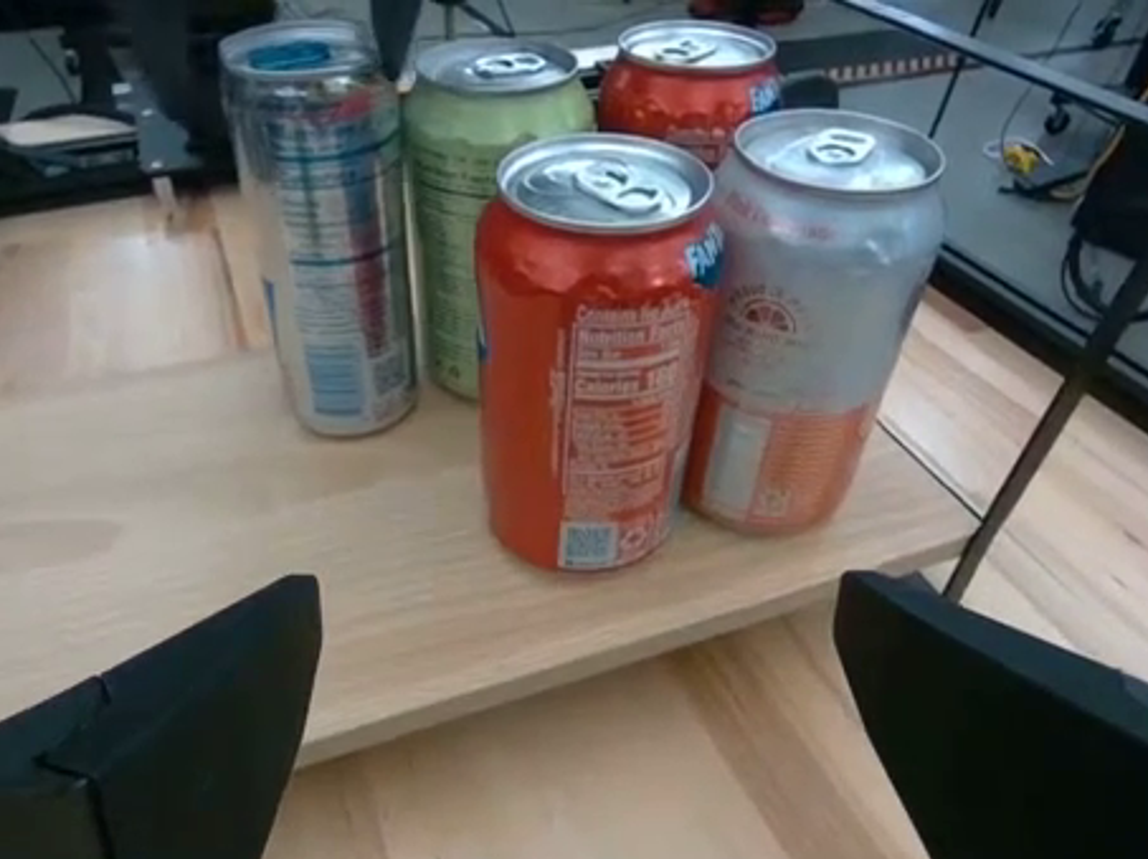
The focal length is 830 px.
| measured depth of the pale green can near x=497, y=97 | 25.8 centimeters. |
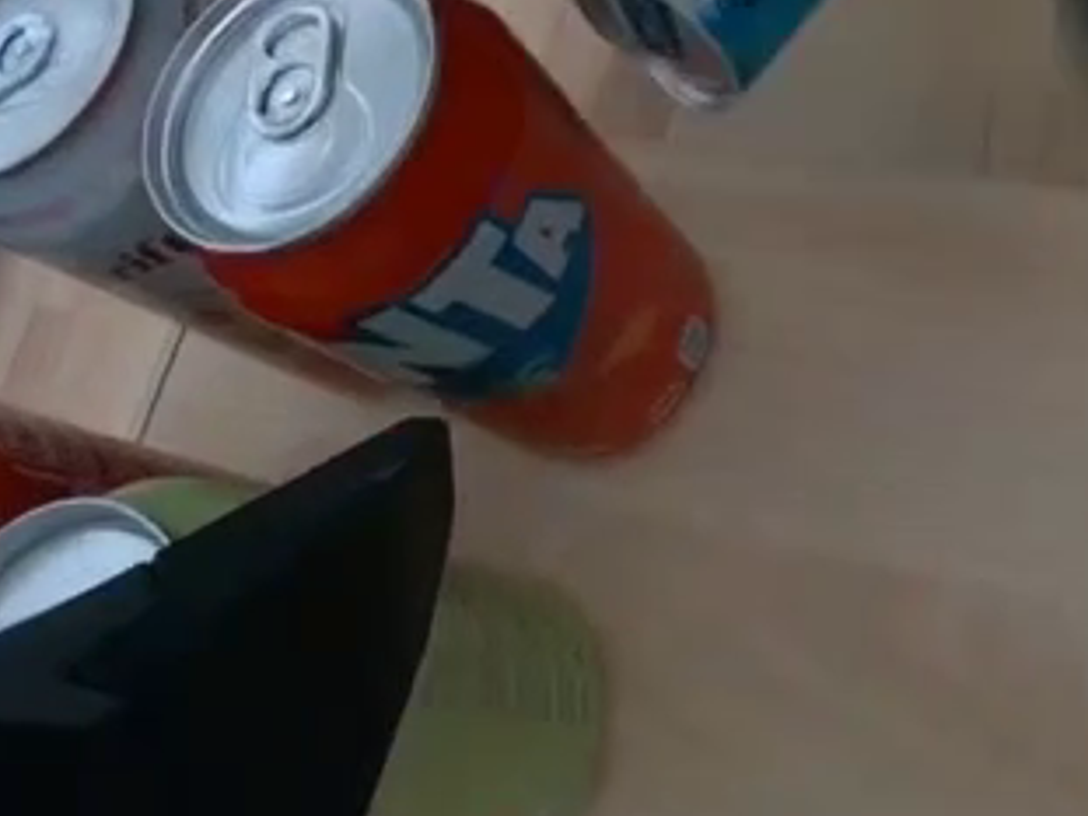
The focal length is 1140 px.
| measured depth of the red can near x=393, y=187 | 16.7 centimeters. |
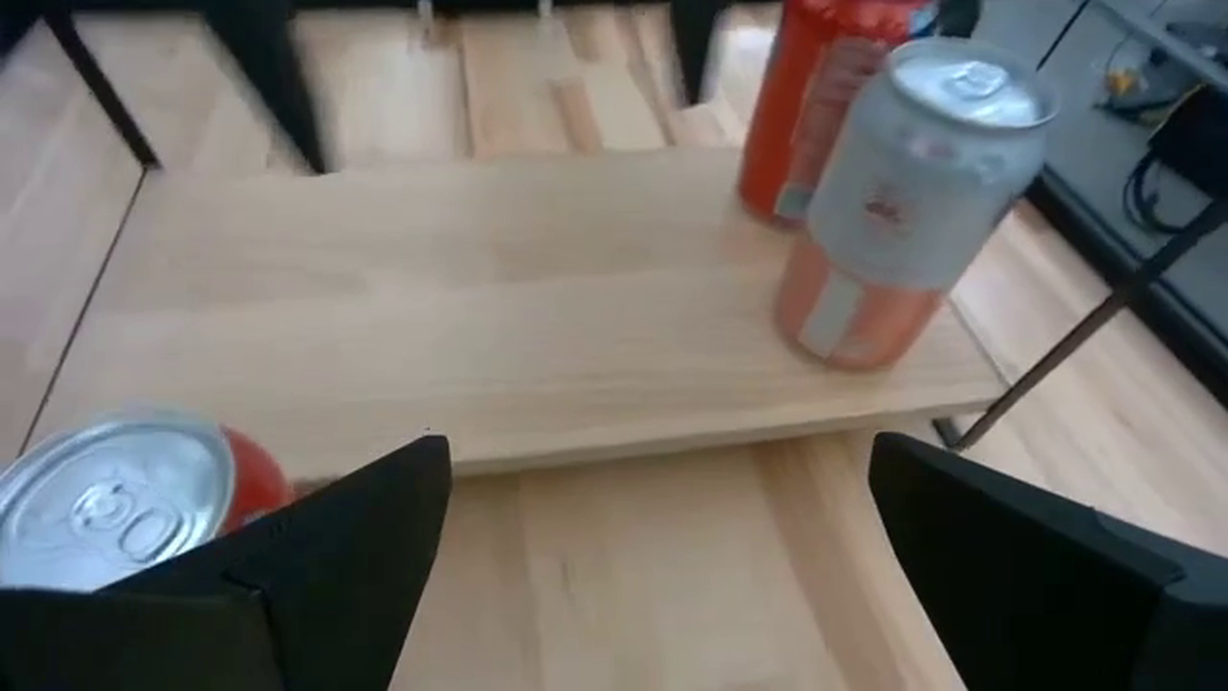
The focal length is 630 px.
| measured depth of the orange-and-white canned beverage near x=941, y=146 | 19.9 centimeters. |
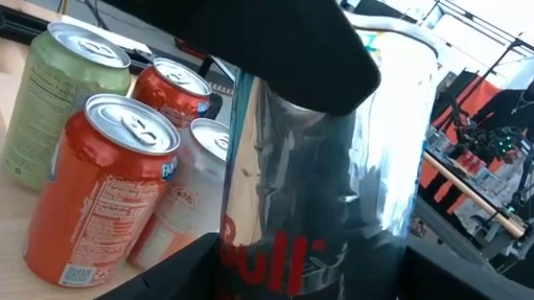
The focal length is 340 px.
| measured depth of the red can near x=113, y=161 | 18.2 centimeters. |
